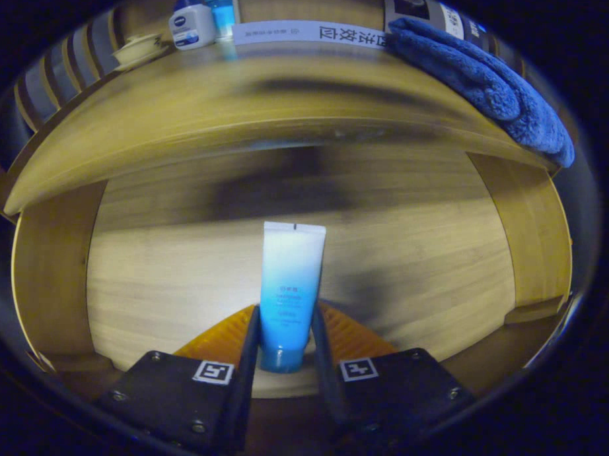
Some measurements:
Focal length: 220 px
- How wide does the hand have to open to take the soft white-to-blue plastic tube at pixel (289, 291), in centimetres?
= 3.4
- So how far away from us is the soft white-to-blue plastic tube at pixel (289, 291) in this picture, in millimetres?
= 123
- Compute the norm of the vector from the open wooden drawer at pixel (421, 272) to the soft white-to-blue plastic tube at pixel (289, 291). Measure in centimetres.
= 11.4
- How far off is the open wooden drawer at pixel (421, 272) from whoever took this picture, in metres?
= 0.152
